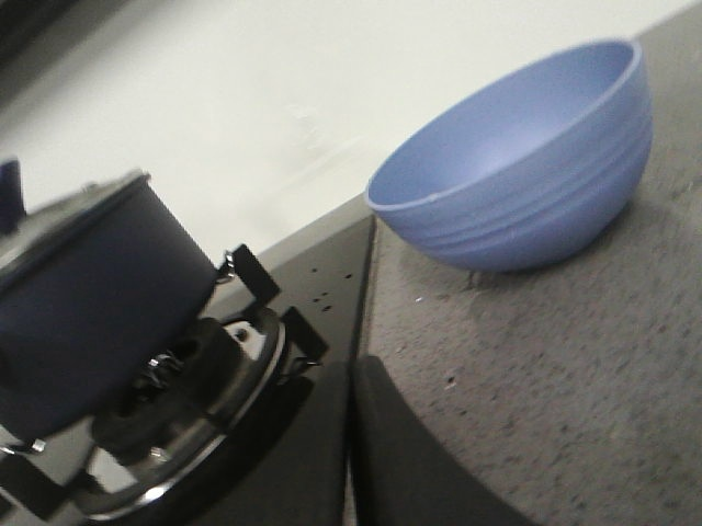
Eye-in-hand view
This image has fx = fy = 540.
### What distance separates the surface at (351, 376) from the surface at (143, 42)? Answer in cm. Just the number.
55.4

### What distance separates the surface at (443, 306) from the surface at (542, 306)? Answer in cm. Just the number.
6.4

### What distance separates the surface at (234, 254) from the surface at (230, 170)? Answer in cm. Just the number.
22.7

### the surface at (216, 387) vs the surface at (143, 42), which is further away
surface at (143, 42)

